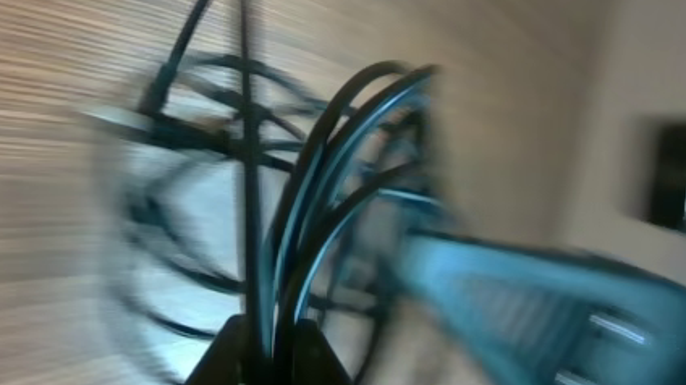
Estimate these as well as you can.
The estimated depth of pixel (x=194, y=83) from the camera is 27 centimeters.
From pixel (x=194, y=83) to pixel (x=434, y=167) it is 29 centimeters.
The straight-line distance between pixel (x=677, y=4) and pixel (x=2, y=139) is 80 centimeters.
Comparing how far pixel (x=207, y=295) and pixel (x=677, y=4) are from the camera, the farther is pixel (x=677, y=4).
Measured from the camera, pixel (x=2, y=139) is 20 centimeters away.
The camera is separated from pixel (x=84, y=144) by 23 centimeters.
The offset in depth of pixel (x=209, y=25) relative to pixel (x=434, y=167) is -23 centimeters.
